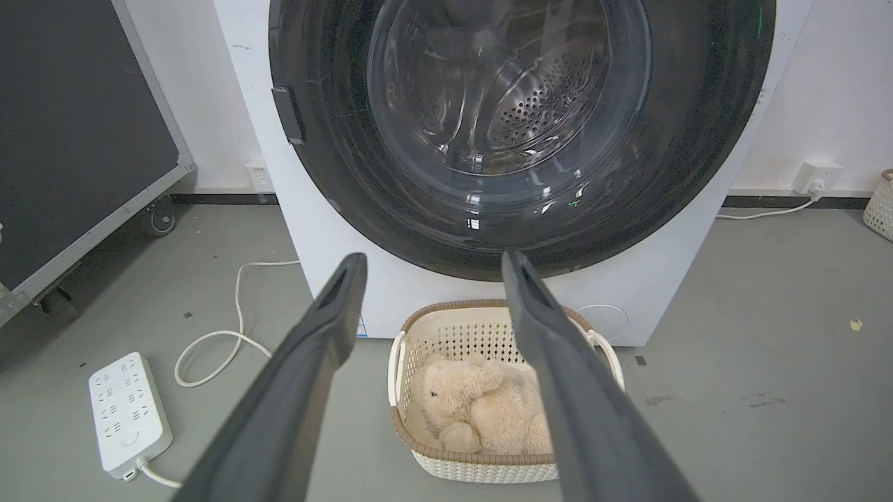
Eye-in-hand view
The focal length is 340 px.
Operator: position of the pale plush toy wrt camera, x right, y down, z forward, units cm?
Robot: (4.4, 20.9, 47.3)
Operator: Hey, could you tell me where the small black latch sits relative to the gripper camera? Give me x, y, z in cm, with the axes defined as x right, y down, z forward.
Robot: (-17.1, -15.7, 35.9)
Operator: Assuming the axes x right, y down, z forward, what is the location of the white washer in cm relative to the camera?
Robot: (22.5, -18.2, 36.1)
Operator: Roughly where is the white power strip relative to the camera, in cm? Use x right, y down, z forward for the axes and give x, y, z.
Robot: (-50.8, 31.6, 53.1)
